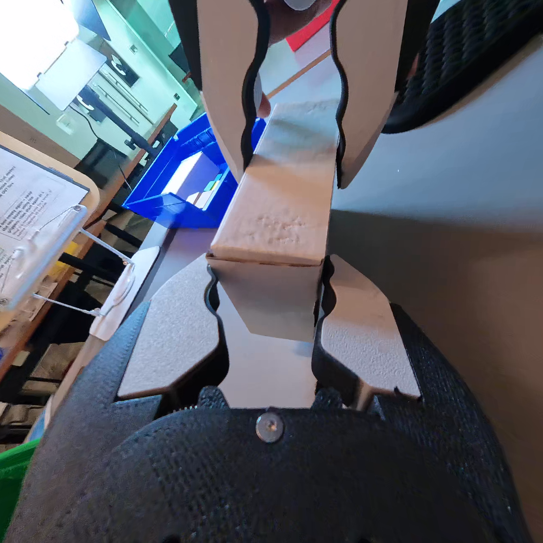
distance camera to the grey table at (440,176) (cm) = 19.7
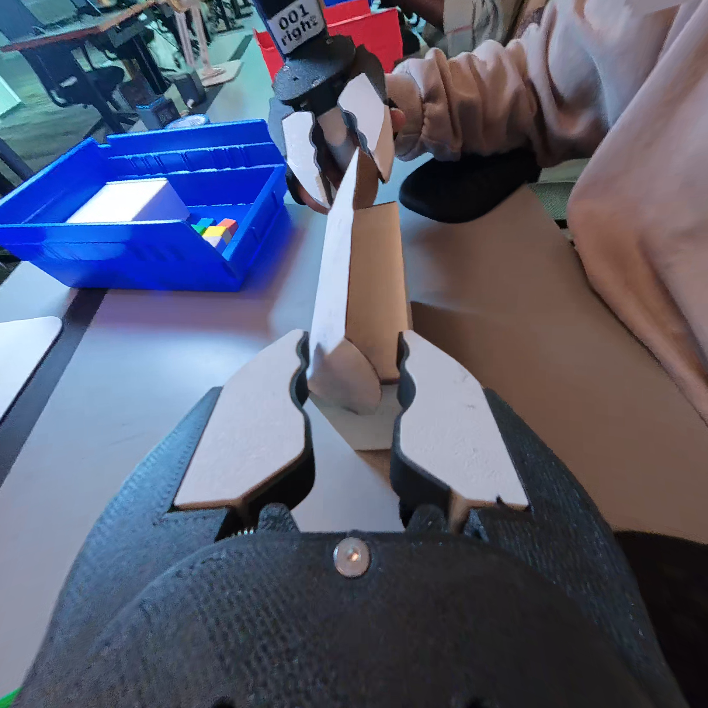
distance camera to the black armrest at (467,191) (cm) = 36.5
